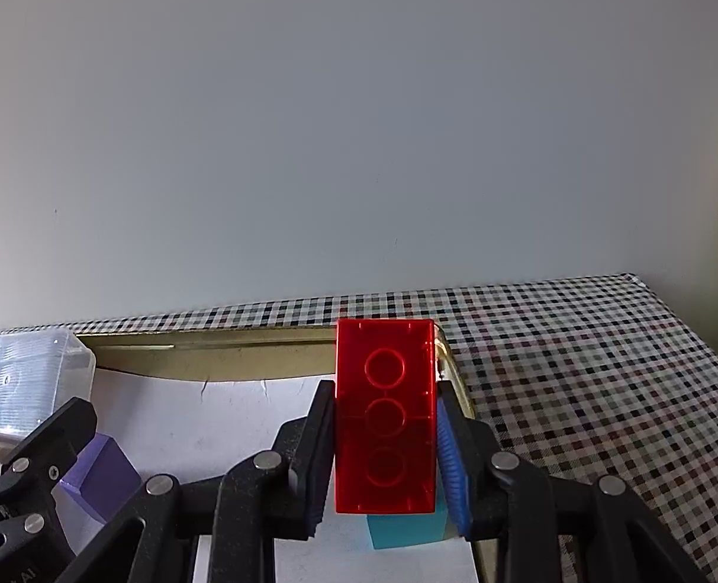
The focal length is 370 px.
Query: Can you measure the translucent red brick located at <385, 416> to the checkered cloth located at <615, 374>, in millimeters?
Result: Approximately 205 mm.
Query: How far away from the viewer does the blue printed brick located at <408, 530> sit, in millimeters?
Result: Approximately 119 mm.
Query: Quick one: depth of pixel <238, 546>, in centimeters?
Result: Approximately 4.9 cm.
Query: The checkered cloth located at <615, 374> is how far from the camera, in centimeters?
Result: Approximately 20.9 cm.
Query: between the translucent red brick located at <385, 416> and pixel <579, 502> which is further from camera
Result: The translucent red brick located at <385, 416>.
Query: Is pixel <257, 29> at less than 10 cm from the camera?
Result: Nope.
